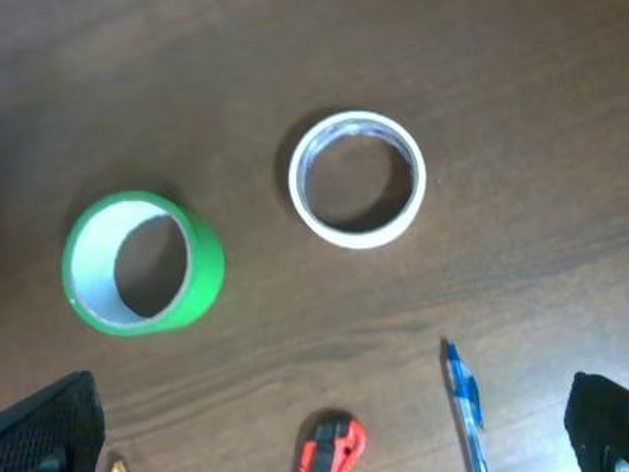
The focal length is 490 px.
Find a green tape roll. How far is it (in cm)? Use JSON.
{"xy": [123, 211], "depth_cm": 32.6}
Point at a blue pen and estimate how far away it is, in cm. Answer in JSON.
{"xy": [461, 377], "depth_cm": 31.6}
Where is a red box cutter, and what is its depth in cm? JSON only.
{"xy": [334, 445], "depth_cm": 31.2}
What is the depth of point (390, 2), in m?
0.38
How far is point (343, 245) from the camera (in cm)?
33.4
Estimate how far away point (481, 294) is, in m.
0.33
